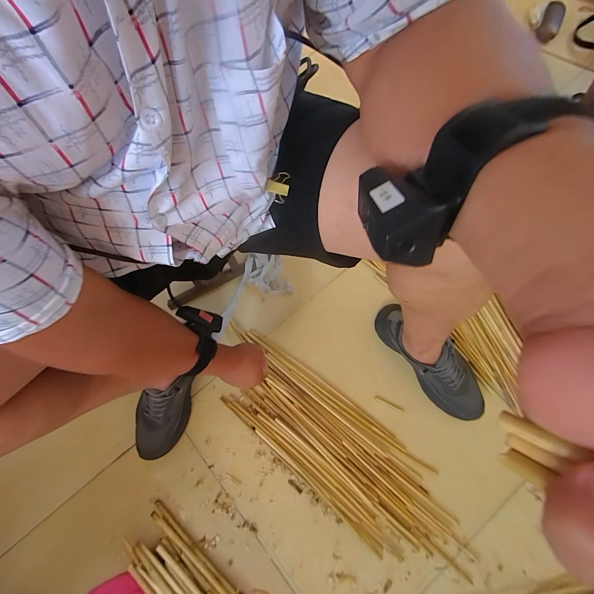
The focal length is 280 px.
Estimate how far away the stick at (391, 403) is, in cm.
63.3
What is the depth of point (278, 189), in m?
0.301
